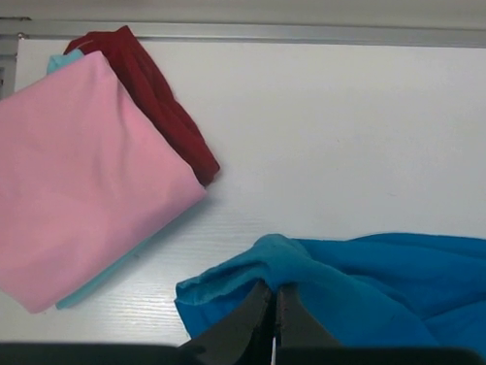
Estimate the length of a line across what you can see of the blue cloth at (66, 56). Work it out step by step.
True size ≈ 3.8 cm
Endpoints: (48, 66), (78, 50)
Apparent size = sqrt((78 - 48)^2 + (66 - 50)^2) = 34 px
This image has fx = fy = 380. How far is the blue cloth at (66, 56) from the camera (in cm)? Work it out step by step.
Depth = focal length * true size / apparent size = 380 * 3.8 / 34 = 42.5 cm
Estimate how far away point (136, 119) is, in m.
0.401
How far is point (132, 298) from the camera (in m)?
0.435
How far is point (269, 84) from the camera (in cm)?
49.6
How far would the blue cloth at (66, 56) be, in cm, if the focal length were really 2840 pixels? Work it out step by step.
Depth = focal length * true size / apparent size = 2840 * 3.8 / 34 = 317.4 cm
